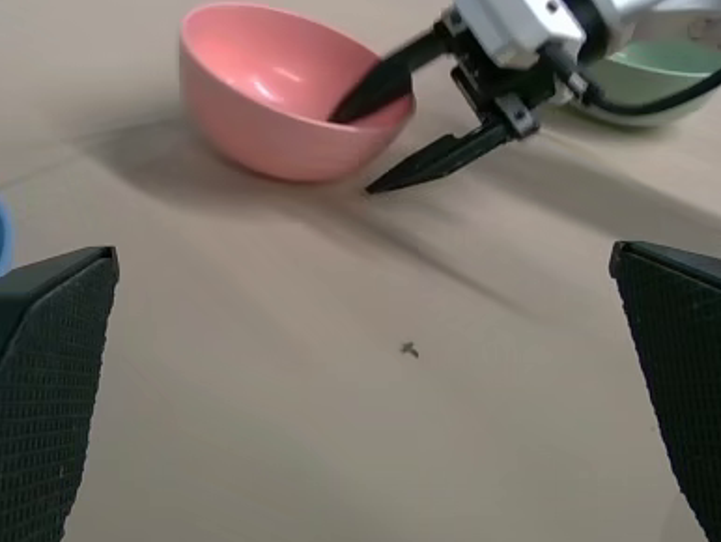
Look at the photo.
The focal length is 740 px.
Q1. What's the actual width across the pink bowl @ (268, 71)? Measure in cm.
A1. 11.2 centimetres

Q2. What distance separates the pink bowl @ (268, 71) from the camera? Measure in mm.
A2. 433 millimetres or so.

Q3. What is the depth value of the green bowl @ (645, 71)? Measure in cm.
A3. Its depth is about 45.8 centimetres.

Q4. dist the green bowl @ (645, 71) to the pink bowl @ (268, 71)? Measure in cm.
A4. My estimate is 23.6 centimetres.

